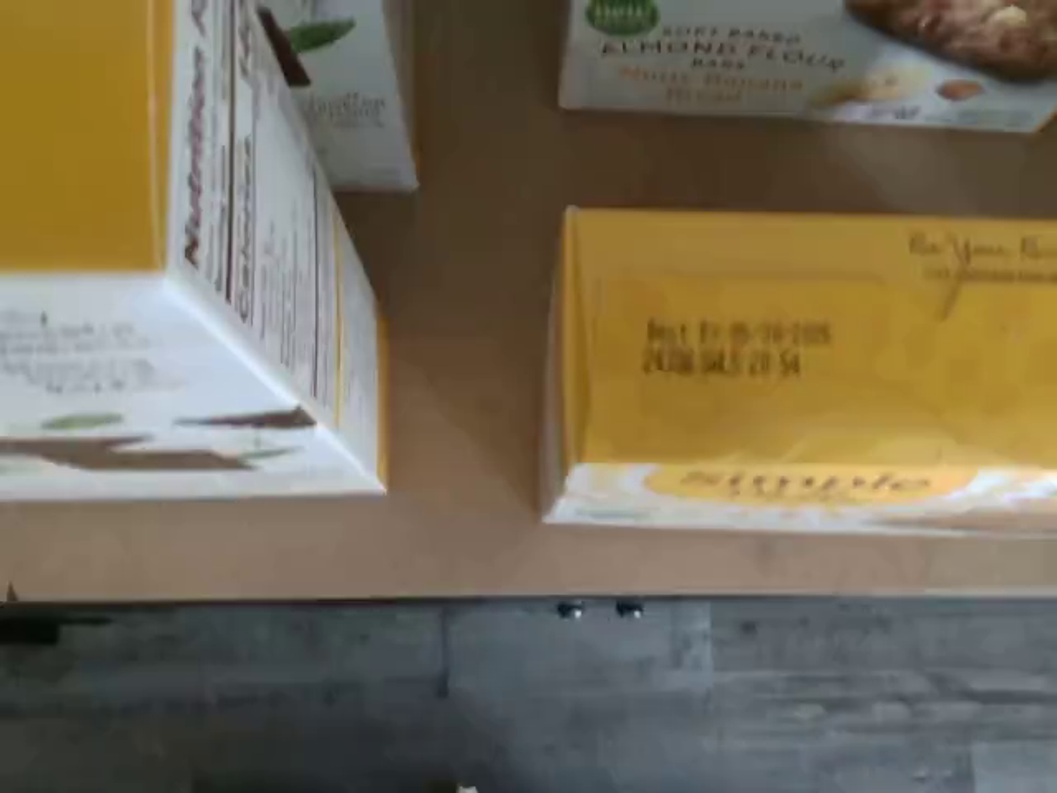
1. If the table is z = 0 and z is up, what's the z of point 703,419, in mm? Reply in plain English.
Point 703,419 is 134 millimeters above the table.
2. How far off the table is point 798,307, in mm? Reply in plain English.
Measured up from the table, point 798,307 is at 133 millimeters.
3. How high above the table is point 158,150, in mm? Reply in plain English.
Relative to the table, the height of point 158,150 is 197 millimeters.
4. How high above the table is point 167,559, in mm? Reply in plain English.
Point 167,559 is 0 millimeters above the table.
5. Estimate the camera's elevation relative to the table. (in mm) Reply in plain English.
The lens's height over the table is 293 millimeters.
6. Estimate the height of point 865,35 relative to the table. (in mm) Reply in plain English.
Measured up from the table, point 865,35 is at 46 millimeters.
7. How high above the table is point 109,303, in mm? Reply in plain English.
Measured up from the table, point 109,303 is at 187 millimeters.
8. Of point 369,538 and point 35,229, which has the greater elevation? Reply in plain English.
The one that's higher is point 35,229.
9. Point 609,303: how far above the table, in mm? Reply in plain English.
Measured up from the table, point 609,303 is at 135 millimeters.
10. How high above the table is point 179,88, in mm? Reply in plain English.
Relative to the table, the height of point 179,88 is 193 millimeters.
